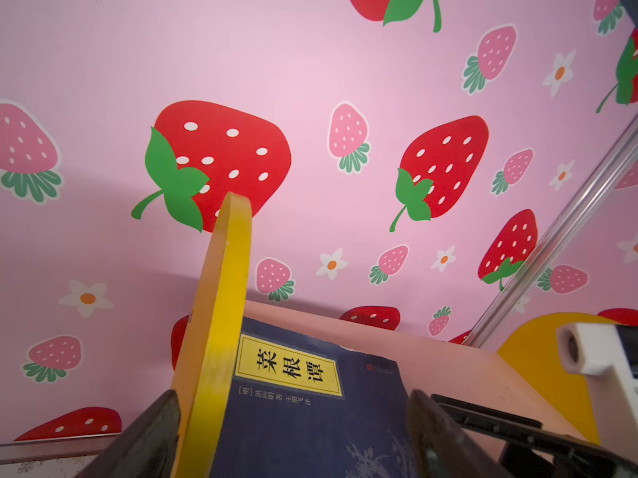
what's the real distance the spot at pixel 477,202 to the spot at pixel 321,327
about 0.439 m
Given the spot at pixel 552,110 and the spot at pixel 59,456, return the one closer to the camera.
the spot at pixel 59,456
Could you estimate how far the spot at pixel 477,202 is from the camera?
about 0.577 m
Give me the range from the camera to the spot at pixel 321,327.
about 0.320 m
From where this photo was taken, how far away is the spot at pixel 164,22?
about 0.278 m
I want to know how far the spot at pixel 599,353 is from the camera.
about 0.189 m
